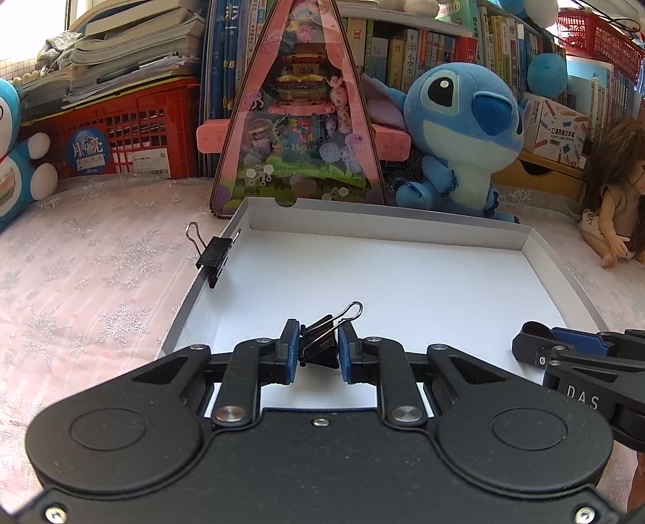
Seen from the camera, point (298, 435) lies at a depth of 54 mm.
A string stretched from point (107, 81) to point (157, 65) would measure 91 mm.
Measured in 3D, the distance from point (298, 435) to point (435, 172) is 291 mm.
